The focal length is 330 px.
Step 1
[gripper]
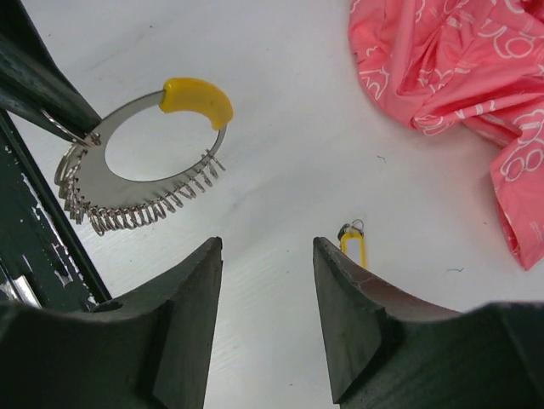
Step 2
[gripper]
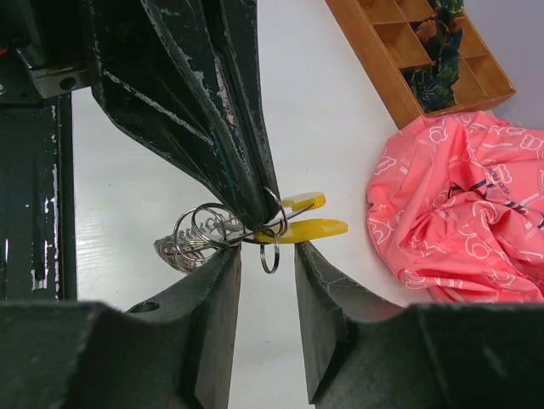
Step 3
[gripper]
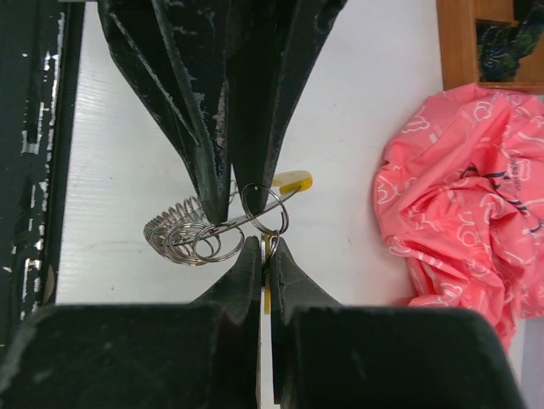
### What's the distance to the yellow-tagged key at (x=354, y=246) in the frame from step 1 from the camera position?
0.333 m

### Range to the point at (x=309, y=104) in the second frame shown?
0.472 m

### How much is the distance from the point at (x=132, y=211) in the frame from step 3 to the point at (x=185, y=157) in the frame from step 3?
0.202 m

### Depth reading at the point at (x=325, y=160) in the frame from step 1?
0.342 m

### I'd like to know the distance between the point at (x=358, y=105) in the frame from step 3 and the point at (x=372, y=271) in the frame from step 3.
0.210 m

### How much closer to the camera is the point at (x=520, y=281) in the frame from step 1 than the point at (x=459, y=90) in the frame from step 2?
0.223 m

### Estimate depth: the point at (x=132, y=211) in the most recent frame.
0.307 m

